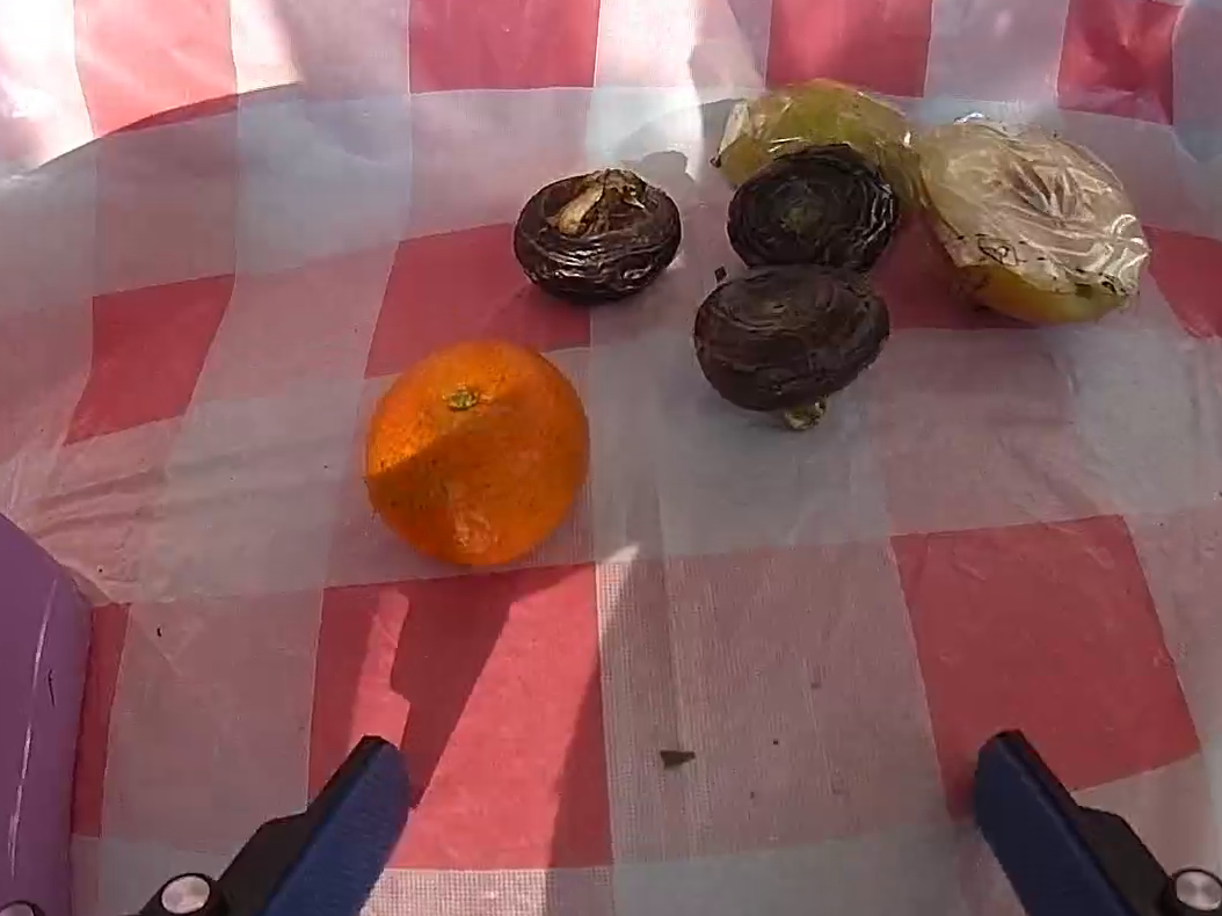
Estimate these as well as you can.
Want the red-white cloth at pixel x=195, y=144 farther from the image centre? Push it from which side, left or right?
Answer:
right
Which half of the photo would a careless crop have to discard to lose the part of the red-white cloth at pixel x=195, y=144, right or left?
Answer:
left
